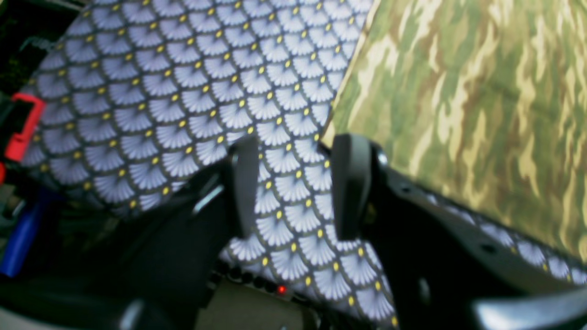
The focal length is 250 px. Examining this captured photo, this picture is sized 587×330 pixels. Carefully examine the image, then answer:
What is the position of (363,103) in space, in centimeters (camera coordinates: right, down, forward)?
(6.6, -6.4, 24.9)

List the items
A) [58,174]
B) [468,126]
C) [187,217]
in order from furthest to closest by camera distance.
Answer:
[468,126]
[58,174]
[187,217]

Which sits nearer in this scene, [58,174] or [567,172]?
[58,174]

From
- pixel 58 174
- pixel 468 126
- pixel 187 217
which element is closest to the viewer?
pixel 187 217

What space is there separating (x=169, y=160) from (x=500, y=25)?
0.398m

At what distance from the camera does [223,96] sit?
0.237 meters

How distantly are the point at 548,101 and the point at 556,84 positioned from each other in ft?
0.095

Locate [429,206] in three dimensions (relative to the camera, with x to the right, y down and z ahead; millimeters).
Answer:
(37, 11, 71)

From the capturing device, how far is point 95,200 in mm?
204

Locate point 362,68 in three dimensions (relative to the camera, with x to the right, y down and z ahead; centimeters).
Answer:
(6.7, -10.4, 25.9)

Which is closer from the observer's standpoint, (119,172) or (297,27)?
(119,172)

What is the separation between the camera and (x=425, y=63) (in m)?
0.270

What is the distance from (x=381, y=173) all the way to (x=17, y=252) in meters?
0.335

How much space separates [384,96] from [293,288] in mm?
202

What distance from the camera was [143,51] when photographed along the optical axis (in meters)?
0.240

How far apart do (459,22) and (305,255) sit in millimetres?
314

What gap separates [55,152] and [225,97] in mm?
151

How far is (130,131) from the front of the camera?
0.723 feet

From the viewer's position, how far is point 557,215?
0.802 ft

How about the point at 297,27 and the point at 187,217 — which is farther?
the point at 297,27

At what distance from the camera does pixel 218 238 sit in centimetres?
9.1

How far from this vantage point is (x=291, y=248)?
8.35 inches

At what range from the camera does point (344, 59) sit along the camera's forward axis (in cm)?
26.1
